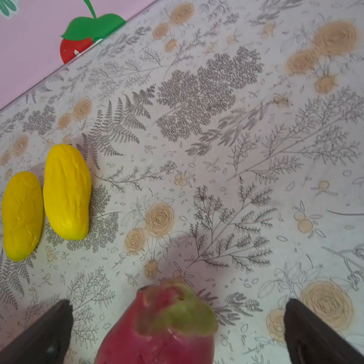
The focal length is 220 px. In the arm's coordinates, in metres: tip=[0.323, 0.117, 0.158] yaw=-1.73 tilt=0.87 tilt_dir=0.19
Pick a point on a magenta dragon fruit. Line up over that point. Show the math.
Magenta dragon fruit: pixel (161, 345)
Going straight down, the gripper lands at: (230, 287)
Offset right in the picture ~ -0.038 m
Offset up in the picture ~ -0.031 m
Picture right, in the arm's axes = (cos(yaw), sin(yaw)) = (cos(-1.73), sin(-1.73)) = (-0.159, -0.987)
Picture up, in the arm's axes = (-sin(yaw), cos(yaw)) = (0.987, -0.159)
Move = offset right * picture right + offset up * picture up = -0.038 * (-0.159, -0.987) + (-0.031) * (0.987, -0.159) = (-0.025, 0.042) m
New position = tip + move = (0.323, 0.117) + (-0.025, 0.042) = (0.298, 0.159) m
Length of the move = sqrt((-0.025)**2 + 0.042**2) = 0.049 m
Lined up to begin with (within 0.02 m)? 0.049 >= 0.02, so no
